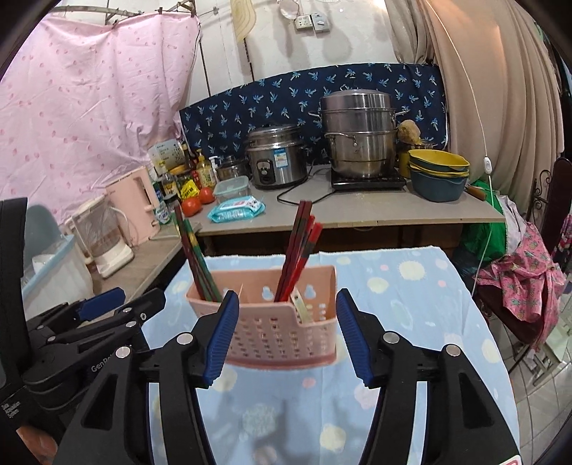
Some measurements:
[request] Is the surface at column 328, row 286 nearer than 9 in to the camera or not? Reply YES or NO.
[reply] NO
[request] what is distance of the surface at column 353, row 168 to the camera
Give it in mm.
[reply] Its depth is about 746 mm.
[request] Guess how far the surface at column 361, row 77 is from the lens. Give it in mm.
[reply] 803 mm, roughly.
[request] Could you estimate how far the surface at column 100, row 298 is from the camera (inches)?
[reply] About 5.6 in.
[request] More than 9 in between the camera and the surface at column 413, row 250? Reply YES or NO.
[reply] YES
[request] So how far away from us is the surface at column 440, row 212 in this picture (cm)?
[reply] It's roughly 56.9 cm from the lens.
